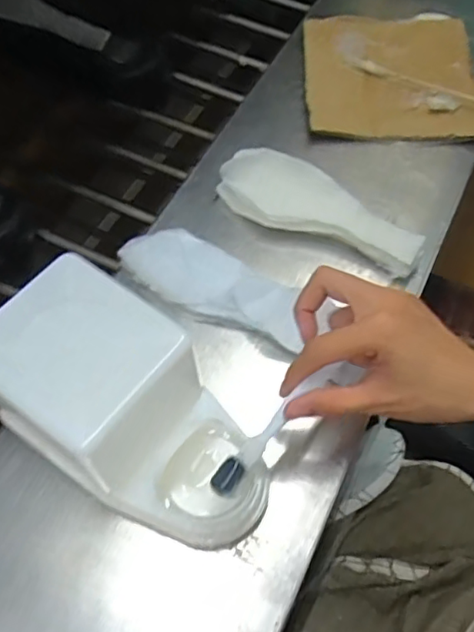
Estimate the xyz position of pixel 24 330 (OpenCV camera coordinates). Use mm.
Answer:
(-128, 9, 371)

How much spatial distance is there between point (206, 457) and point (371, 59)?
470 millimetres

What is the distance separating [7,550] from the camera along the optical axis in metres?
0.435

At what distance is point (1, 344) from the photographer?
1.193ft

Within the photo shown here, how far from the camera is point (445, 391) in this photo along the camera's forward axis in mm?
356

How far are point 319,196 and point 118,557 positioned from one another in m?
0.335

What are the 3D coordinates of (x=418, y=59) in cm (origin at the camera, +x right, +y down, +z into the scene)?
(19.7, -27.6, 64.6)

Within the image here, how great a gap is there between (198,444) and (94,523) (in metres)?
0.121

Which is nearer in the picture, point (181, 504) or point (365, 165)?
point (181, 504)

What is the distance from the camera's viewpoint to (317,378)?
38.1 centimetres

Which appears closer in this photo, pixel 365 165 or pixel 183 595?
pixel 183 595

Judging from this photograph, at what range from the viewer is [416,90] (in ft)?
2.038

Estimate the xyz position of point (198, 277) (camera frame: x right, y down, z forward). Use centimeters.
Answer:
(-3.0, -3.0, 48.5)

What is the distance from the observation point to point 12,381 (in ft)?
1.151

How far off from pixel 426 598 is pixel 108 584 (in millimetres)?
249

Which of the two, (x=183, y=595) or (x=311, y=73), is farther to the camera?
(x=311, y=73)

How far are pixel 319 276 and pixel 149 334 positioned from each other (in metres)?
0.115

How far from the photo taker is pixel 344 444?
1.399 ft

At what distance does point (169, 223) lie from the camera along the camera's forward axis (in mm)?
539

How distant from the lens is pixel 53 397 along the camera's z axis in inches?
13.72

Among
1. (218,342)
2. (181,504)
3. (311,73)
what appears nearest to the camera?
(181,504)

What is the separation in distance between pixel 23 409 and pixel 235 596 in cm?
23.2

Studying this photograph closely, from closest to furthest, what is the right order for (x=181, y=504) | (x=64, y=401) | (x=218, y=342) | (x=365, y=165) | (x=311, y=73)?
(x=64, y=401)
(x=181, y=504)
(x=218, y=342)
(x=365, y=165)
(x=311, y=73)
